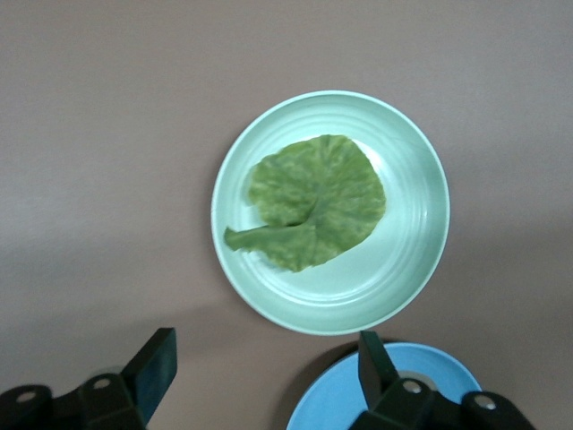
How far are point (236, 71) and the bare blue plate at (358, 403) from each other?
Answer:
0.313 m
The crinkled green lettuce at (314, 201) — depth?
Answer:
0.290 m
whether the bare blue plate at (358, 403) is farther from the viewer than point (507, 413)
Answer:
yes
